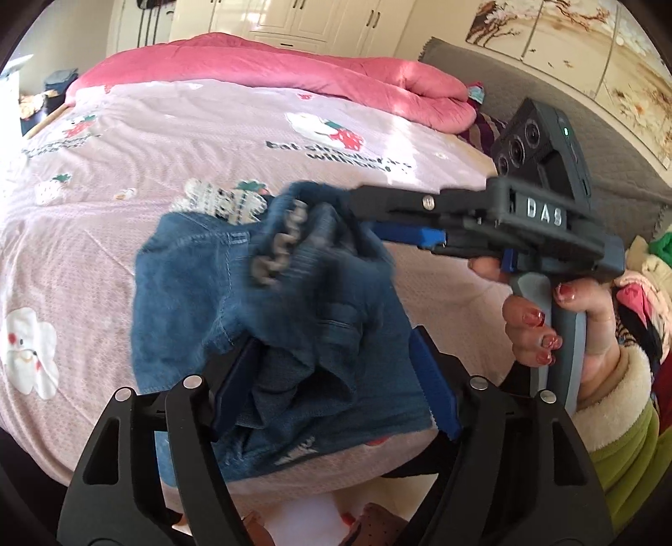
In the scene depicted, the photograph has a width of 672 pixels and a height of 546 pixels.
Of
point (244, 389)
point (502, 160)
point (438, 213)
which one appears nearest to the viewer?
point (244, 389)

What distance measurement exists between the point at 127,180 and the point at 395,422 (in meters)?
0.373

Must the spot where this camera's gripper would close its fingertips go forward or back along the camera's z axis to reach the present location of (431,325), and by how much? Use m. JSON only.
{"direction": "forward", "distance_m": 0.084}

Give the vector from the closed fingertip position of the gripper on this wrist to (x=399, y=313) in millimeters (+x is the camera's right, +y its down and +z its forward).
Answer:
(49, 0, 63)

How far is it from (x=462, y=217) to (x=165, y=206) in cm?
26.2

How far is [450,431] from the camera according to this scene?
60 mm

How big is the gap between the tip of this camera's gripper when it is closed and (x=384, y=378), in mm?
63

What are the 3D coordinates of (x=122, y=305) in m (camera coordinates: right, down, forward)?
(-0.159, 0.028, 0.144)

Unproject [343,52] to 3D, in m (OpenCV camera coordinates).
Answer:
(0.083, -2.269, 2.030)

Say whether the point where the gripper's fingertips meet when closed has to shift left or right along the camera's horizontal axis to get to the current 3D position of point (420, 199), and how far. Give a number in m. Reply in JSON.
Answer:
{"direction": "right", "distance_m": 0.039}

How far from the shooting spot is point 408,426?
0.478ft

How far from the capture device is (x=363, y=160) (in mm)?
407

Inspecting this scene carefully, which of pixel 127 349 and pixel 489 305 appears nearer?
pixel 127 349

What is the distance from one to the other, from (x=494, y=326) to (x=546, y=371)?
0.123 meters

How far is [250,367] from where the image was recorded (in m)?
0.093

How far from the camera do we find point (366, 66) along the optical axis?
0.906 m

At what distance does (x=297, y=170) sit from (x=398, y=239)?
0.688 feet

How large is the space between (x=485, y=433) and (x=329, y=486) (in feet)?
0.600

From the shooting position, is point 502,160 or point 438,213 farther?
point 502,160

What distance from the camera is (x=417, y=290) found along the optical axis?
23.3 cm

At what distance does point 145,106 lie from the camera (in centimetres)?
35.9

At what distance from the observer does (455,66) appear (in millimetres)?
1329

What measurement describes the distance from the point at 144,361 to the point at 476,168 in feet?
2.471

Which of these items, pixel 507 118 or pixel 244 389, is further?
pixel 507 118

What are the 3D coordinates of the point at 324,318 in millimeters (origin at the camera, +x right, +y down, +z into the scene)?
(-5, 23, 116)

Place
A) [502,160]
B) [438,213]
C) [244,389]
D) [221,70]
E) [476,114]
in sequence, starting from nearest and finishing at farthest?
[244,389] → [438,213] → [502,160] → [221,70] → [476,114]

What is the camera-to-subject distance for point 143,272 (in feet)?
0.439
